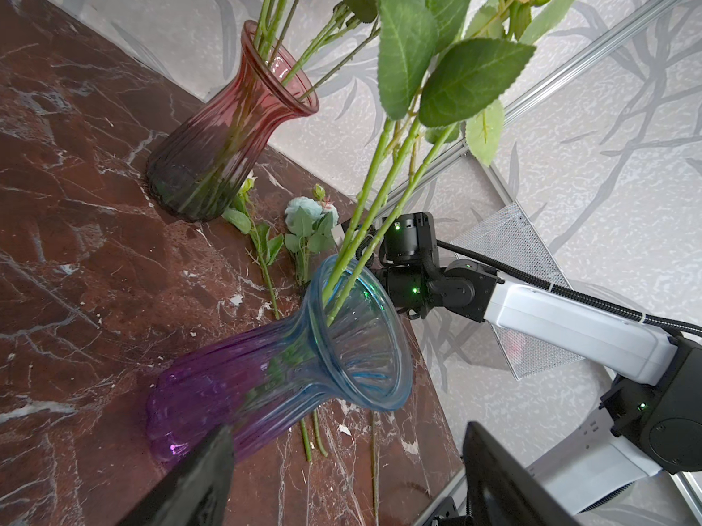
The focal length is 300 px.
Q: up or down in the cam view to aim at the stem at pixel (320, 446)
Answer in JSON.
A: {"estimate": "down"}
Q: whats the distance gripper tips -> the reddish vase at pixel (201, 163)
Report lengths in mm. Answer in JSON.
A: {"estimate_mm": 346}
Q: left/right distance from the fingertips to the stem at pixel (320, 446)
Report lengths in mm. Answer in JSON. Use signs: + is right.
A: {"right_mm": -33}
